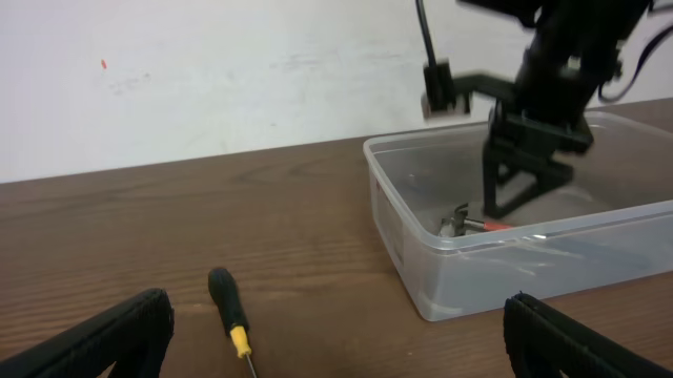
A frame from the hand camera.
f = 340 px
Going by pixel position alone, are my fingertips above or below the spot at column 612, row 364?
Above.

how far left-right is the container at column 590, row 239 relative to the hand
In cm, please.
Right by 19.7cm.

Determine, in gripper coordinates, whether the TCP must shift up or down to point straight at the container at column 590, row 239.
Down.

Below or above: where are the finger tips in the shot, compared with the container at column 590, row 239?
Below.

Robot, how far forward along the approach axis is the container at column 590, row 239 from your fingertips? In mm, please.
About 150mm.

